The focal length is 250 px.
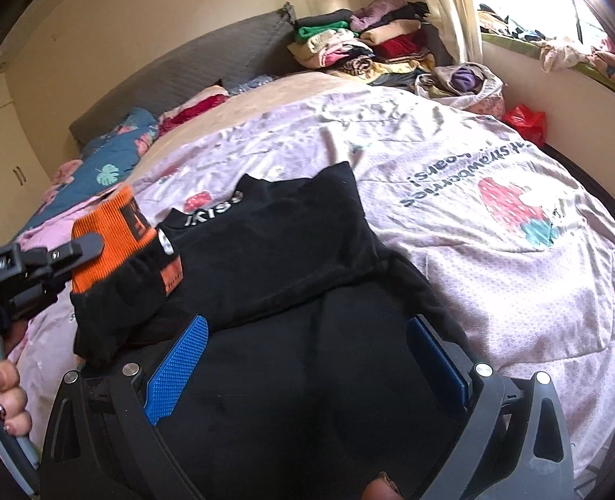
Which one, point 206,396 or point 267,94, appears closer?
point 206,396

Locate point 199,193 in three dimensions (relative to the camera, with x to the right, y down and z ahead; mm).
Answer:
(-198, -103, 414)

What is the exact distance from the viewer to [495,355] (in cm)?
11.4

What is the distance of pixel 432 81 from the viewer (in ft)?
3.49

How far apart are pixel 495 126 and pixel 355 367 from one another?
472 millimetres

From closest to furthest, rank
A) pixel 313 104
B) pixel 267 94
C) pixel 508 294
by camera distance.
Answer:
pixel 508 294 < pixel 313 104 < pixel 267 94

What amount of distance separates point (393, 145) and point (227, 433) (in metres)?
0.41

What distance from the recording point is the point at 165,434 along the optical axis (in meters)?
0.13

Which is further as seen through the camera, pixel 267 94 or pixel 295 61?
pixel 295 61

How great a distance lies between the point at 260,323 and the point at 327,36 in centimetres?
164.9

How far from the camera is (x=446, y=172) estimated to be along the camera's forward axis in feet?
0.88

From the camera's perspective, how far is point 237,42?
4.349 feet

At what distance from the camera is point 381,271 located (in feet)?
0.61

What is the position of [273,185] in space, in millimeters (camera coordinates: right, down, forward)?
(-46, -88, 329)

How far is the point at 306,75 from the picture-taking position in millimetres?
1189

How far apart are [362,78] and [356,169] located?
1314mm

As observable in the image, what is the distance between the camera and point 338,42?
1104 millimetres

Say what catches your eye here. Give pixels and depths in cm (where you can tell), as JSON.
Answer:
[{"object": "red bag", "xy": [527, 121]}, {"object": "pale pink strawberry-print sheet", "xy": [490, 209], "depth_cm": 20.8}, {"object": "grey headboard", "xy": [180, 77], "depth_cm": 137.4}]
